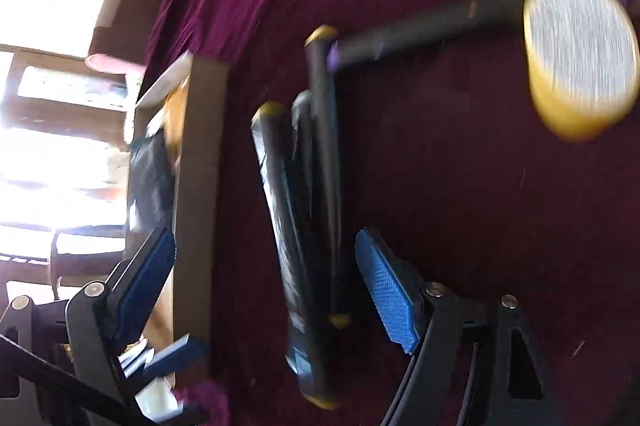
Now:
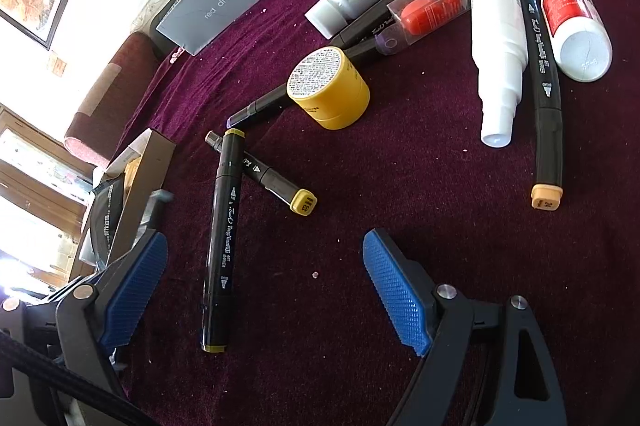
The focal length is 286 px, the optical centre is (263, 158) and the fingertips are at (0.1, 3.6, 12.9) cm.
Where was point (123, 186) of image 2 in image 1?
[165, 145]
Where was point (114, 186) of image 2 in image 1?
[154, 147]
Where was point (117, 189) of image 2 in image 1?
[158, 152]
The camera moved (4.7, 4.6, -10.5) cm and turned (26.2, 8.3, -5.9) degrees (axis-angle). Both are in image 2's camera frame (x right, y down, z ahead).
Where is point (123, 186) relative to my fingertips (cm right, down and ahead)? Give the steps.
In image 1: (165, 145)
Lens distortion: large, but it mostly cancels out here
Without the rotation = (165, 145) rotated by (-26.2, -8.3, 5.9) degrees = (99, 272)
Shift in y = 272 - 186 = 86 px
Pixels from centre = 272 - 158 = 114 px
Depth = (focal length · move down - pixels from centre · move ahead) / shift = (286 · 4.6 - 114 · (-10.5)) / 86 = (1315.6 - (-1197)) / 86 = 2512.6 / 86 = 29.2 cm
Right of the camera ≈ -15.6 cm
Down from the camera ≈ 3.2 cm
Offset = (right, down, depth) - fingertips = (-15.6, 3.2, 29.2) - (0.1, 3.6, 12.9) = (-15.7, -0.4, 16.3) cm
If I closed now, would that point be between the fingertips? no
